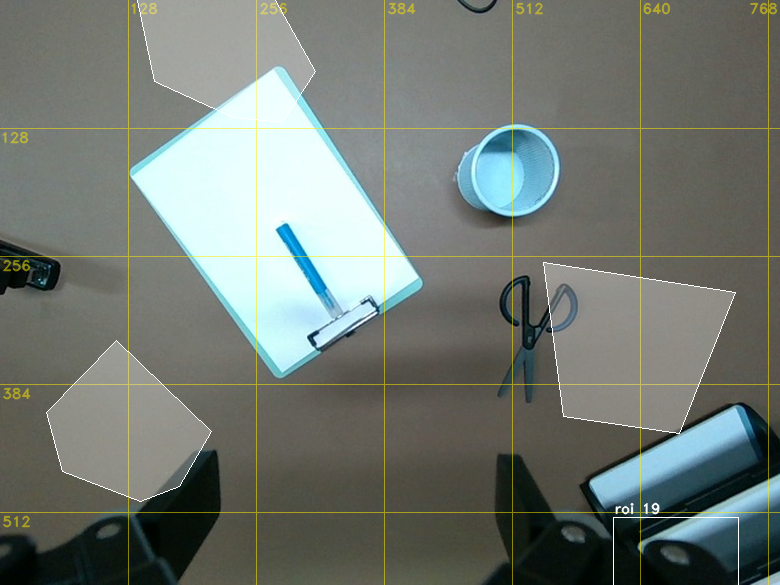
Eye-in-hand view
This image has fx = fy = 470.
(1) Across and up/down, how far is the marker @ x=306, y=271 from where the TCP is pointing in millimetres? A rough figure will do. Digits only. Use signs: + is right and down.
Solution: (-89, -41)
